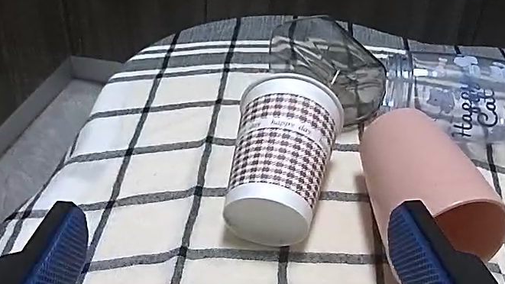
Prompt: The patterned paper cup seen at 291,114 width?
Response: 56 millimetres.

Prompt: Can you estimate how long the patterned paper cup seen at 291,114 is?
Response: 109 millimetres.

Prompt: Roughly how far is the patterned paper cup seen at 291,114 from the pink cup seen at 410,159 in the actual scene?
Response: 77 millimetres.

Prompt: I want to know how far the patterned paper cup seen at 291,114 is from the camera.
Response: 283 millimetres.

